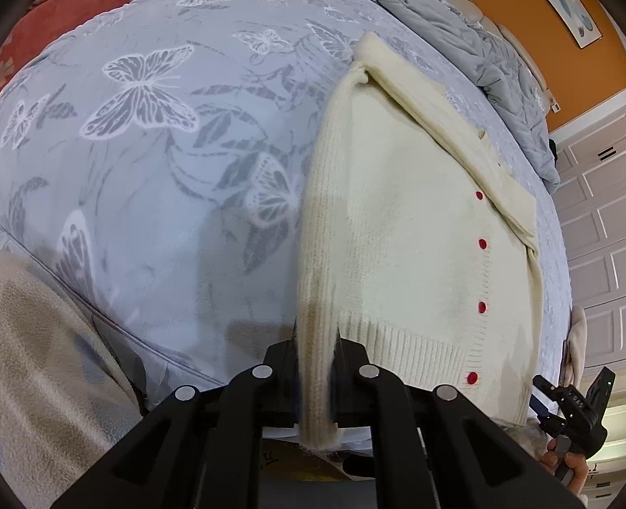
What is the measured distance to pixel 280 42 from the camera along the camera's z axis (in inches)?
8.85

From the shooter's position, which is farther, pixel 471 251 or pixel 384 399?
pixel 471 251

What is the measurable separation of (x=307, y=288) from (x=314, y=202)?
4.3cm

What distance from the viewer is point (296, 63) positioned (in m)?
0.22

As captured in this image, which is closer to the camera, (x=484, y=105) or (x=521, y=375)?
(x=521, y=375)

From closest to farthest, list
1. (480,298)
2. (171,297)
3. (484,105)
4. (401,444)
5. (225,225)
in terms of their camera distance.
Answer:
(401,444) → (171,297) → (225,225) → (480,298) → (484,105)

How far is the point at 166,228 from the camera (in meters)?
0.13

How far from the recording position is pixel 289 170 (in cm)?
17.7

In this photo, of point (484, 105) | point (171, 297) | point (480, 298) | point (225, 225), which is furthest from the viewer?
point (484, 105)

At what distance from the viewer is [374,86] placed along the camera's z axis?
25.4 cm

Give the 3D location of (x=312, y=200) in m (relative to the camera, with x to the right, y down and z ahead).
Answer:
(0.000, -0.026, 0.122)

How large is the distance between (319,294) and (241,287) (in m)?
0.06

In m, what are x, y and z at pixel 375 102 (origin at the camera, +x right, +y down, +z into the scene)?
(0.069, -0.170, 0.244)

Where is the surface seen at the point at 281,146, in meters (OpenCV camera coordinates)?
(-0.024, -0.081, 0.180)

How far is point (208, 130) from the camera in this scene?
0.16m

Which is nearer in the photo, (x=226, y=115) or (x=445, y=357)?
(x=226, y=115)

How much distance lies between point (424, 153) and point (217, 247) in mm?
241

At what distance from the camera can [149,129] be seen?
0.14 metres

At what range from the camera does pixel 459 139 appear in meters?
0.30

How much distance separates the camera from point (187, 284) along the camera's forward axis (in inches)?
5.06

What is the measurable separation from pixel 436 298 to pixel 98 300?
0.25m

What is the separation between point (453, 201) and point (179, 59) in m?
0.32
